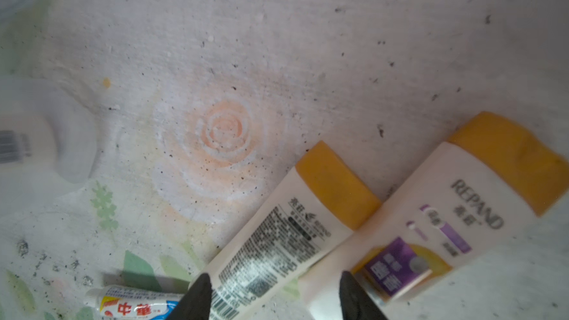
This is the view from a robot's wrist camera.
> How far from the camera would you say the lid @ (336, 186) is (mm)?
~100 mm
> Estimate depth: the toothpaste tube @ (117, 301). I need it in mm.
~153 mm
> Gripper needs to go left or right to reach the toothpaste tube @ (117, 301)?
left
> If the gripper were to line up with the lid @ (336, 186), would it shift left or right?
right
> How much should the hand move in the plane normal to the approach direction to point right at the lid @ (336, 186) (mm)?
right 28 mm / up 32 mm
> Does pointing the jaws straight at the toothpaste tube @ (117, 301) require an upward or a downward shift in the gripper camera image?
down
